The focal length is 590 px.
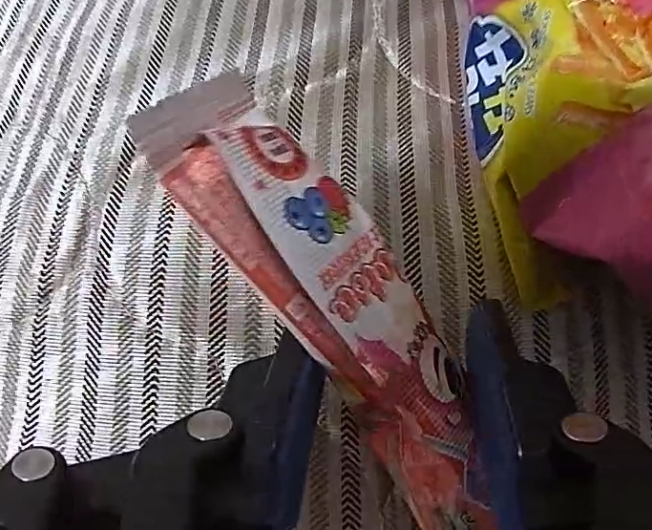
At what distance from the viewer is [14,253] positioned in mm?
149

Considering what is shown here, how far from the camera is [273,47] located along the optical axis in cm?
17.4

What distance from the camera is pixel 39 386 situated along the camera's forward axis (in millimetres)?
137

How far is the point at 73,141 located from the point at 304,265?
0.341ft

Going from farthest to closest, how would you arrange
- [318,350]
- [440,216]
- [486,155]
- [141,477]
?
[440,216] → [486,155] → [318,350] → [141,477]

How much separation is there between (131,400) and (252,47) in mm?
111

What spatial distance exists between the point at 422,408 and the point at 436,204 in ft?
0.211

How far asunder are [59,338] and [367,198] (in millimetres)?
90

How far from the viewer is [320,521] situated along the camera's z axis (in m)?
0.128

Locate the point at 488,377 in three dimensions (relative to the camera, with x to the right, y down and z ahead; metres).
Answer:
(0.028, 0.021, 0.101)

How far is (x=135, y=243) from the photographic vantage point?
15.0 centimetres

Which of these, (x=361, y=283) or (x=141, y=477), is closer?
(x=141, y=477)

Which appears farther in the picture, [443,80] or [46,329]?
[443,80]

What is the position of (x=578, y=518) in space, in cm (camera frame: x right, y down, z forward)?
(3.2, 3.5, 6.8)

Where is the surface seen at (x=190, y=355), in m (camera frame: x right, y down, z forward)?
(-0.033, 0.023, 0.141)

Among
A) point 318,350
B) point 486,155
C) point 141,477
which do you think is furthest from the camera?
point 486,155

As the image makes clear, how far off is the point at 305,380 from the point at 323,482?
0.154 feet

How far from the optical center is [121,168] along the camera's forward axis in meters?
0.159

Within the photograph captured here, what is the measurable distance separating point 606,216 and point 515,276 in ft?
0.105

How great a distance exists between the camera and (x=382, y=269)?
10.4cm

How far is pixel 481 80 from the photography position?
0.427 ft

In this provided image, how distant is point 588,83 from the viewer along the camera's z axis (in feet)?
0.334

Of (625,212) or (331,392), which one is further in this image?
(331,392)
